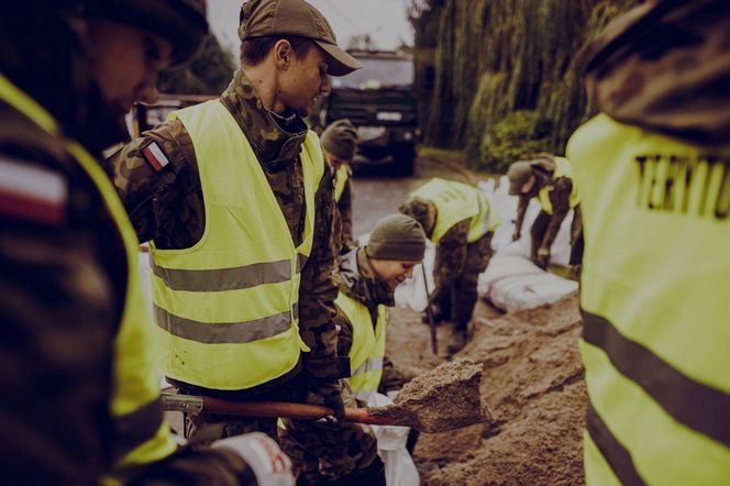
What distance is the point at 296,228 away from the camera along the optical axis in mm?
2162

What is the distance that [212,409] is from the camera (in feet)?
6.79

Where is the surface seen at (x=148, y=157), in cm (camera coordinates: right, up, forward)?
(-68, 27, 182)

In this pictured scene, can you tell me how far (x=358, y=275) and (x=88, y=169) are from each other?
2.29 meters

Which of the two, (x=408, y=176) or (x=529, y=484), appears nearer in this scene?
(x=529, y=484)

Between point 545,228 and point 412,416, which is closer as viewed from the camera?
point 412,416

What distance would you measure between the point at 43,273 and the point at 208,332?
4.48 ft

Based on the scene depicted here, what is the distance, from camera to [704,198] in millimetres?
828

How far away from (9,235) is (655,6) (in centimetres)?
92

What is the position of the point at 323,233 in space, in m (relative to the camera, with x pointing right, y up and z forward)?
(-0.17, 0.04, 2.35)

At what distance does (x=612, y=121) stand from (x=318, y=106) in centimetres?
1279

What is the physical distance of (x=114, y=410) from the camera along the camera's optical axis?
2.72 feet

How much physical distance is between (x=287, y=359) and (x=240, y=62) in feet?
3.62

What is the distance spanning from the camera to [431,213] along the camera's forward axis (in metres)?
4.92

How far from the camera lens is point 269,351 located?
2033mm

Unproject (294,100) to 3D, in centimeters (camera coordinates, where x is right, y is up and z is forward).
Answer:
(-26, 52, 209)

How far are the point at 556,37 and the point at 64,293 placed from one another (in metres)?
9.92

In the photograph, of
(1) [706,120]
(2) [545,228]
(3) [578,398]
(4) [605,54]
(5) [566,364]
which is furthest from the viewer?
(2) [545,228]

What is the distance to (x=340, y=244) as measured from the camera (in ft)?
8.41

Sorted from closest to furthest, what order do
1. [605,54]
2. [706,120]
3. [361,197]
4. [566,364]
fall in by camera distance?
1. [706,120]
2. [605,54]
3. [566,364]
4. [361,197]

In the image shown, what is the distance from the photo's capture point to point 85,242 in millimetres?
701

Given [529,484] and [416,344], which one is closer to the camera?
[529,484]

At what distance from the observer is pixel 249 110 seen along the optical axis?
79.6 inches
